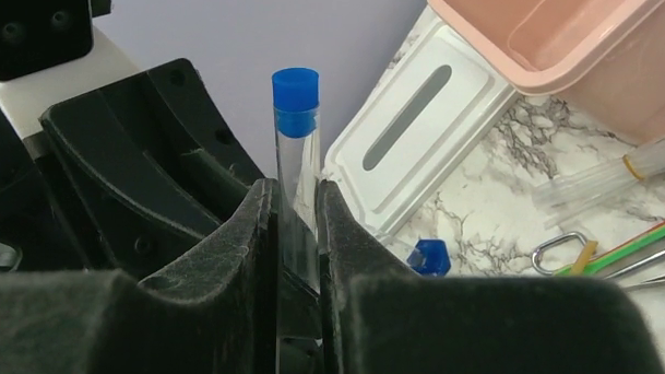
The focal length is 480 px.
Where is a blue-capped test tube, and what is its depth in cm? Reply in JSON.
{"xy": [294, 82], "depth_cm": 12.6}
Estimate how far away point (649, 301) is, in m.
0.32
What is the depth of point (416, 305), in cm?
3.2
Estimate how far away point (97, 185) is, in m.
0.17
